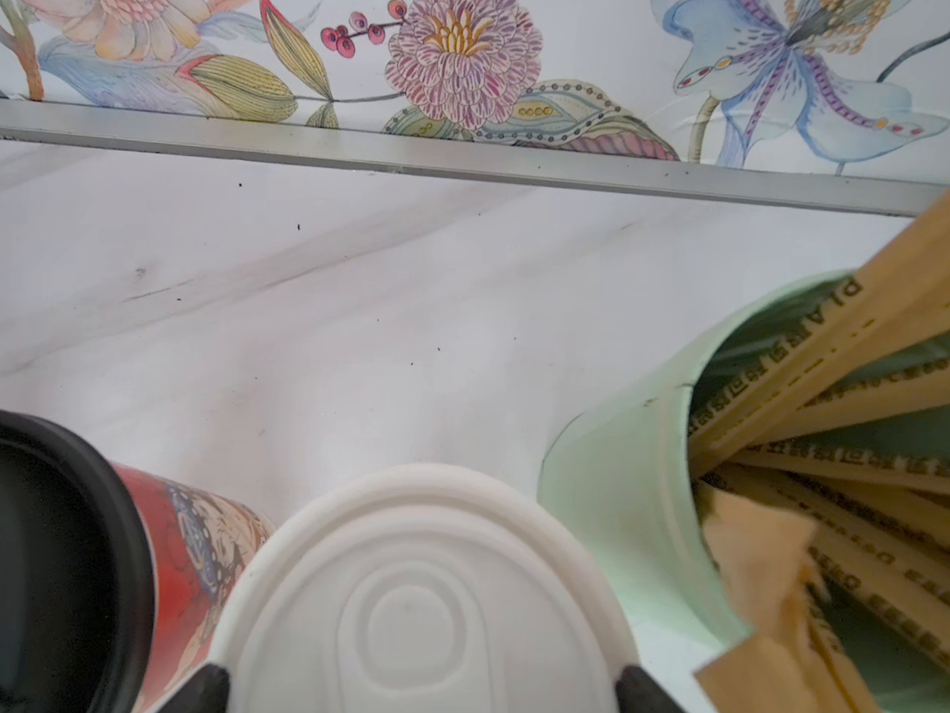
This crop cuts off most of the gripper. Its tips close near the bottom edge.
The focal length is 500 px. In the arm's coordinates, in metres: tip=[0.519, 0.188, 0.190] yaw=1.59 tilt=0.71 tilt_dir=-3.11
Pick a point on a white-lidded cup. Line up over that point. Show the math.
White-lidded cup: at (420, 598)
Spot straight below the gripper: (420, 699)
Gap right in the image ≈ 0.000 m
Gap up in the image ≈ 0.017 m
Image right, in the arm's axes = (cos(yaw), sin(yaw)) = (cos(1.59), sin(1.59)) = (-0.019, 1.000)
Image up, in the arm's axes = (-sin(yaw), cos(yaw)) = (-1.000, -0.019)
Move = gap right · image right + gap up · image up = 0.000 · (-0.019, 1.000) + 0.017 · (-1.000, -0.019) = (-0.017, 0.000) m
Target = tip + move = (0.519, 0.188) + (-0.017, 0.000) = (0.502, 0.188) m
Length of the move = √((-0.017)² + 0.000²) = 0.017 m
Lined up to begin with (within 0.02 m)? 0.017 < 0.02, so yes
